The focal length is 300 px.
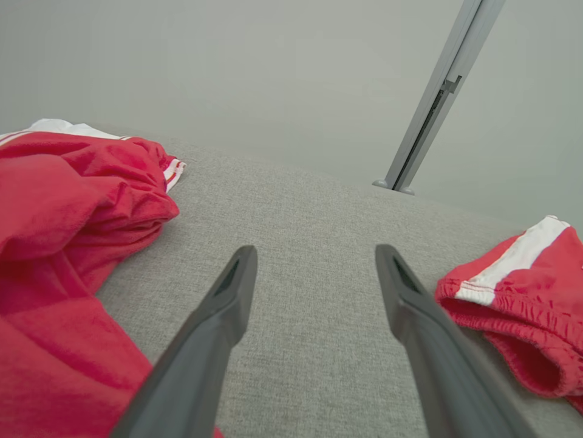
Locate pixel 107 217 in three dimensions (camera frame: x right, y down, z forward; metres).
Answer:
(-0.092, -0.001, 0.159)

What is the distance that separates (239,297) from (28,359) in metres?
0.076

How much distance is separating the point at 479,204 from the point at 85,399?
2.743ft

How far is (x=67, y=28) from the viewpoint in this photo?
598 mm

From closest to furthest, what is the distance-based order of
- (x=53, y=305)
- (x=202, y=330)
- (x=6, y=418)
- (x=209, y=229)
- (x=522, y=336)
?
(x=202, y=330) → (x=6, y=418) → (x=53, y=305) → (x=522, y=336) → (x=209, y=229)

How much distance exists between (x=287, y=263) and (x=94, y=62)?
660 mm

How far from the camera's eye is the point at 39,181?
0.140 metres

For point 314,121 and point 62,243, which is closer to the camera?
point 62,243

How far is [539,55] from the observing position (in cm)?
52.9

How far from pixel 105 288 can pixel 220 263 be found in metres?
0.066

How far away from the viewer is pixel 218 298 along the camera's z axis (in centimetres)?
8.1

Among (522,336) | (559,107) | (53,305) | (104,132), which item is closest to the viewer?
(53,305)

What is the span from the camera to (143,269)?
193mm

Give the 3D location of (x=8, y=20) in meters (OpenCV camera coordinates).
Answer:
(-0.538, -0.377, 0.597)

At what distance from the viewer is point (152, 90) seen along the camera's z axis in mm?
651

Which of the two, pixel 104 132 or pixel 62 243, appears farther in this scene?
pixel 104 132

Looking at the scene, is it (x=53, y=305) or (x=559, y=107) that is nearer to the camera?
(x=53, y=305)

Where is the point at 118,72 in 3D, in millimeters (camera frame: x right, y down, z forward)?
(-347, -295, 638)

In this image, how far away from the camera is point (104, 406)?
103mm

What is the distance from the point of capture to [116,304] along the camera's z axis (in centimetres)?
17.0

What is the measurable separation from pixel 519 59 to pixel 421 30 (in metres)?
0.207

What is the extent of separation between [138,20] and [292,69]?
0.294 meters

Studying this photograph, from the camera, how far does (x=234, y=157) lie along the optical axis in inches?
14.14
